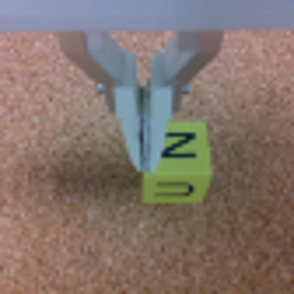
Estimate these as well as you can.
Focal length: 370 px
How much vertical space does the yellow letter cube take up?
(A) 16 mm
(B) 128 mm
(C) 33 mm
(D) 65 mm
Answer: C
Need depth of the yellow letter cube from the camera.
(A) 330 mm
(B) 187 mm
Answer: B
